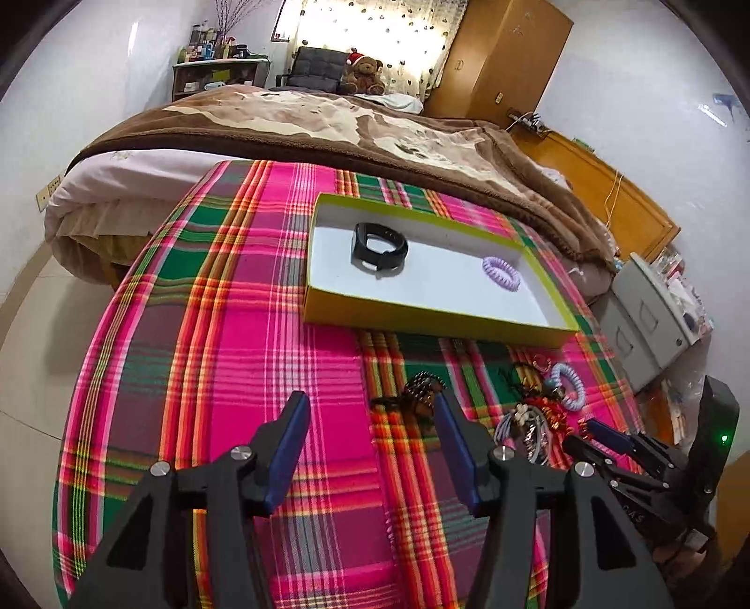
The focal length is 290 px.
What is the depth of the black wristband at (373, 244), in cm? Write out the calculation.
True size ≈ 5.1 cm
Edge pixels: (354, 236), (404, 258)
Size in pixels = √((404 − 354)² + (258 − 236)²) = 55 px
Depth = focal length × true size ÷ size in pixels = 290 × 5.1 ÷ 55 = 26.9 cm
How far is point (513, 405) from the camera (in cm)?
20.9
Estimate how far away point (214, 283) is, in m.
0.199
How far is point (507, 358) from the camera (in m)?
0.241
